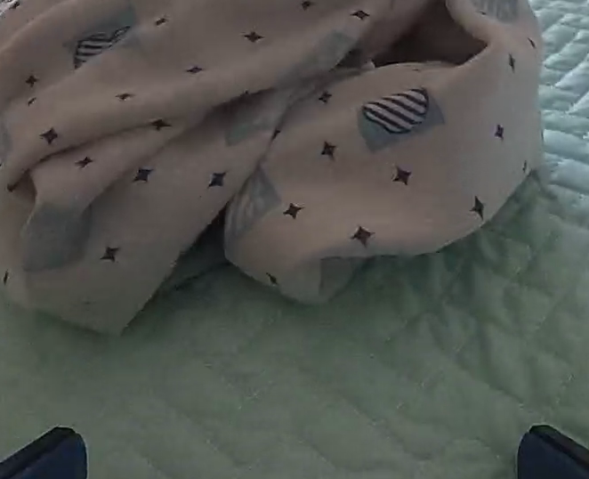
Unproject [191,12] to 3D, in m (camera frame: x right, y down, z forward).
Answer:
(-0.032, -0.071, 0.199)

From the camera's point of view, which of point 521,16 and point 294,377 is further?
point 521,16

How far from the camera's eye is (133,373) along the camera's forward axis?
0.192 metres

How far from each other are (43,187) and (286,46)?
0.281 ft

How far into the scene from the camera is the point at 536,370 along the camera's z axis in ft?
0.523

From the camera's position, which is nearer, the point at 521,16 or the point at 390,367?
the point at 390,367

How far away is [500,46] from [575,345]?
3.67 inches

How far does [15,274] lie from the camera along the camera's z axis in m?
0.208

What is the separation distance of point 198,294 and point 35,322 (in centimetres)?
6.2

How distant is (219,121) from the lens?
0.200 meters

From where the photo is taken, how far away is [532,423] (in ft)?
0.486

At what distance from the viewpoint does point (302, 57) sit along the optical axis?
201 mm

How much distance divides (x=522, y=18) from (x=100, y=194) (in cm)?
15.2

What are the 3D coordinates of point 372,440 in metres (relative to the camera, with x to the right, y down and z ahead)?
(0.019, 0.049, 0.156)

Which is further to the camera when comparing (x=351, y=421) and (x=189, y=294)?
(x=189, y=294)

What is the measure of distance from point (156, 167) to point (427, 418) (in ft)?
0.347

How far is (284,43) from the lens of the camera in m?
0.202

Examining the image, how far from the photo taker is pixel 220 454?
163mm

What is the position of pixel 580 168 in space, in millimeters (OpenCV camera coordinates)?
(100, -26, 218)

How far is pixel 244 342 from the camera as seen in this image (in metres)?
0.191
